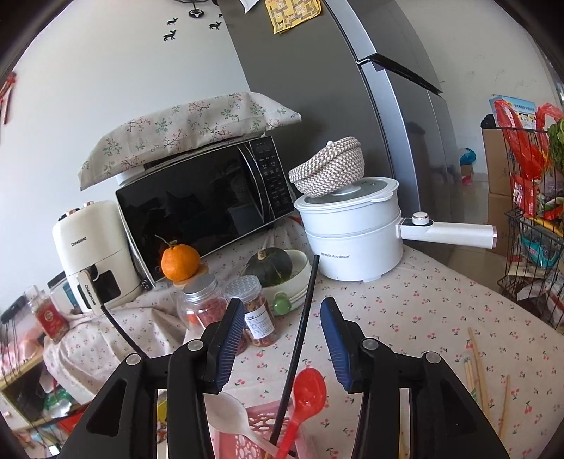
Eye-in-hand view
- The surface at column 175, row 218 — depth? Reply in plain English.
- The z-distance from the camera to the surface at column 175, row 218 is 18 in.
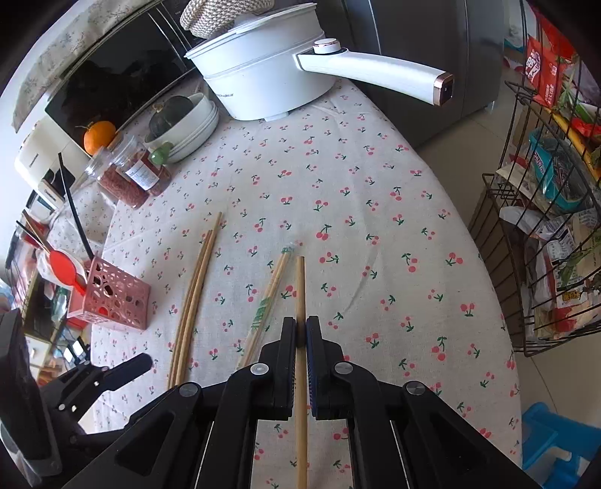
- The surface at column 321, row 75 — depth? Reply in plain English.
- The z-distance from the camera to the surface at column 321, row 75 is 11 in.
